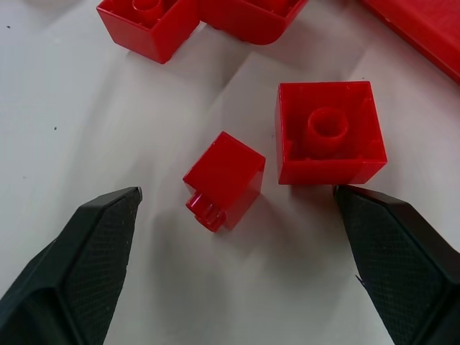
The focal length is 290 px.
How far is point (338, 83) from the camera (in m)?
0.096
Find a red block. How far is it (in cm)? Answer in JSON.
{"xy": [224, 181], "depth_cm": 9.0}
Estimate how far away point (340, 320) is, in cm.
9.1
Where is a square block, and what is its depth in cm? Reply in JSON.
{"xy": [151, 28], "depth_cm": 11.9}
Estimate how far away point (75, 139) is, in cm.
12.8
